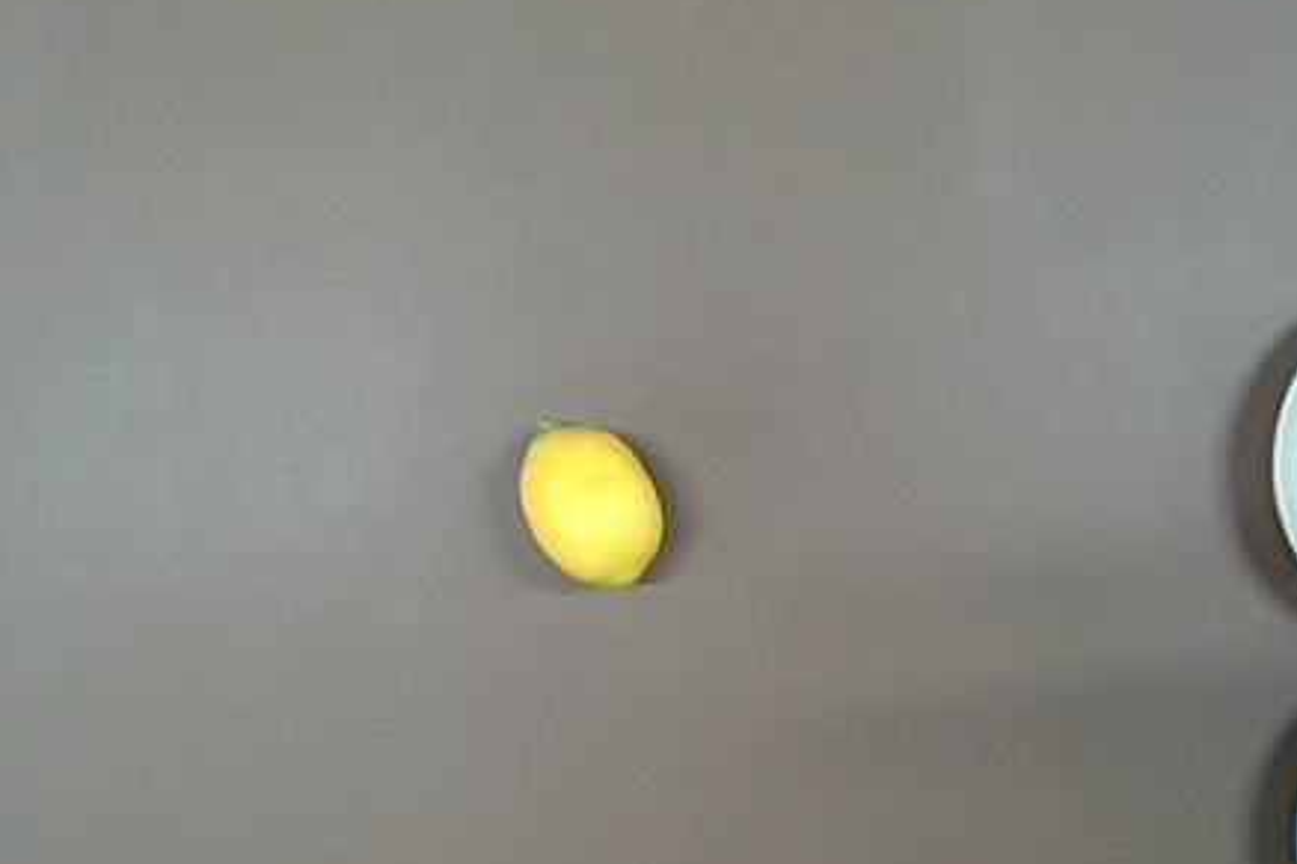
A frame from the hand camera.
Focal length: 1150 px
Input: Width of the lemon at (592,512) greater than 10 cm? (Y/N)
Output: N
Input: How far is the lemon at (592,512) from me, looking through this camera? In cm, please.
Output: 55.6 cm
